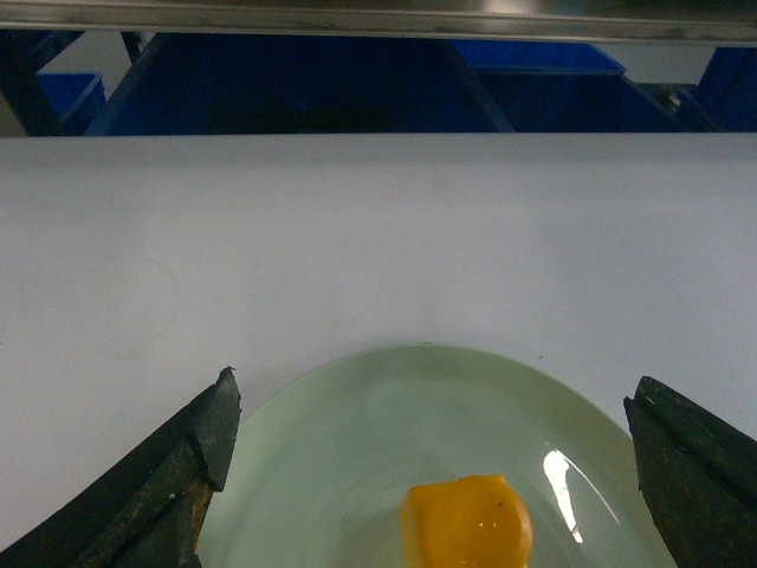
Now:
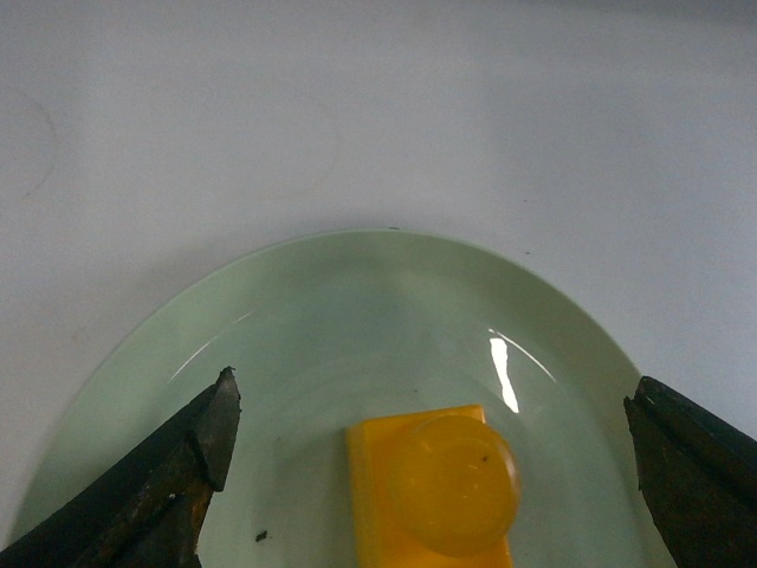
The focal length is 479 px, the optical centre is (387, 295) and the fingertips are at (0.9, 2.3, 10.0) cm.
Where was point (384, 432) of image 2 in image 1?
[426, 496]
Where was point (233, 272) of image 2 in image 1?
[301, 387]
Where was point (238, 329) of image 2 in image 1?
[307, 431]
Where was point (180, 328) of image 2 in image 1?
[265, 430]
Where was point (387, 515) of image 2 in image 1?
[430, 554]
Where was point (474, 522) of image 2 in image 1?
[495, 552]
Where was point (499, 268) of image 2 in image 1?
[513, 369]
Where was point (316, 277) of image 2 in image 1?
[367, 386]
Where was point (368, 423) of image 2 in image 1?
[413, 489]
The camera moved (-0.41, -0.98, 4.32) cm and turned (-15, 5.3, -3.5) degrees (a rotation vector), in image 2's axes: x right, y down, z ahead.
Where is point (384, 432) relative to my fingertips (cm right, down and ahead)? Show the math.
Same point in image 1: (426, 496)
Lens distortion: small
With the camera's turn undone = (426, 496) rotated by (15, -5.3, 3.5) degrees = (372, 361)
Parallax in y = 361 - 432 = -71 px
Pixels from centre = 361 - 295 = 66 px
Depth = (focal length × move down - pixels from centre × move ahead) / parallax = (479 × (-0.98) - 66 × 4.32) / (-71) = (-469.42 - 285.12) / (-71) = -754.54 / (-71) = 10.6 cm
Right of the camera = (x - centre x) × depth / focal length = (384 - 387) × 10.6 / 479 = -0.1 cm
Down from the camera = (y - centre y) × depth / focal length = (432 - 295) × 10.6 / 479 = 3.0 cm
From the fingertips = (right, down, depth) - fingertips = (-0.1, 3.0, 10.6) - (0.9, 2.3, 10.0) = (-1.0, 0.7, 0.6) cm
If I closed now, would that point be between the fingertips? yes
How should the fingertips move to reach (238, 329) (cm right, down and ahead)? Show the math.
Same point in image 1: (307, 431)
Lens distortion: small
With the camera's turn undone = (307, 431) rotated by (15, -5.3, 3.5) degrees = (260, 297)
Parallax in y = 297 - 329 = -32 px
Pixels from centre = 297 - 295 = 2 px
Depth = (focal length × move down - pixels from centre × move ahead) / parallax = (479 × (-0.98) - 2 × 4.32) / (-32) = (-469.42 - 8.64) / (-32) = -478.06 / (-32) = 14.9 cm
Right of the camera = (x - centre x) × depth / focal length = (238 - 387) × 14.9 / 479 = -4.6 cm
Down from the camera = (y - centre y) × depth / focal length = (329 - 295) × 14.9 / 479 = 1.1 cm
From the fingertips = (right, down, depth) - fingertips = (-4.6, 1.1, 14.9) - (0.9, 2.3, 10.0) = (-5.5, -1.2, 4.9) cm
If I closed now, would that point be between the fingertips? no
